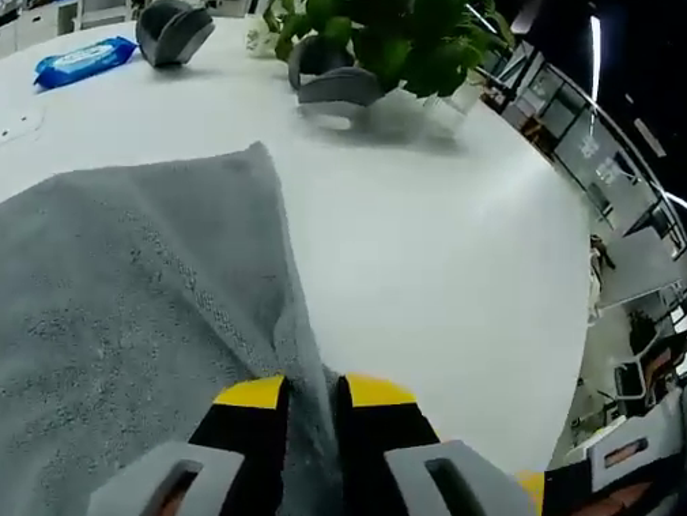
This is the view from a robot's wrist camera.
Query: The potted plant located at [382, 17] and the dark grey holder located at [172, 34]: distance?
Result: 28.6cm
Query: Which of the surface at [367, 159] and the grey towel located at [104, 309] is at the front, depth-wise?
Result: The grey towel located at [104, 309]
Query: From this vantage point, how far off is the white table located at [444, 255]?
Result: 27.1cm
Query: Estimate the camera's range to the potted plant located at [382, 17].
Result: 28.6cm
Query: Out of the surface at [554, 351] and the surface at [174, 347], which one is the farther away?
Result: The surface at [554, 351]
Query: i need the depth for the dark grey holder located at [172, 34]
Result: 24.1cm
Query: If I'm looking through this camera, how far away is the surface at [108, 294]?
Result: 12.2cm
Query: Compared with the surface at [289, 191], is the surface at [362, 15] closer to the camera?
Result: No
